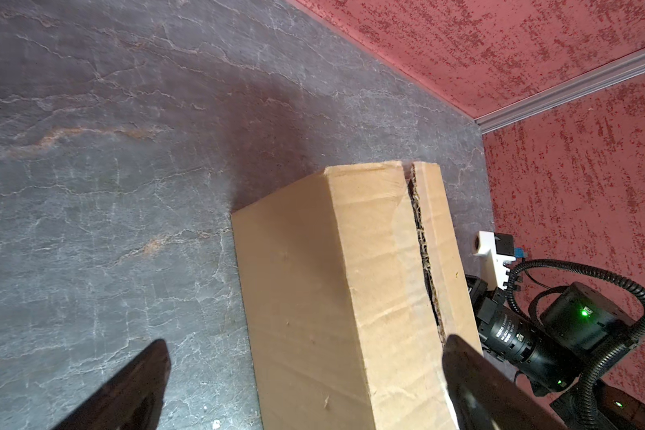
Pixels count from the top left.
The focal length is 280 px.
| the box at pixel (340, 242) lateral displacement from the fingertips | right 2.2 cm |
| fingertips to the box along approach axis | 7.2 cm |
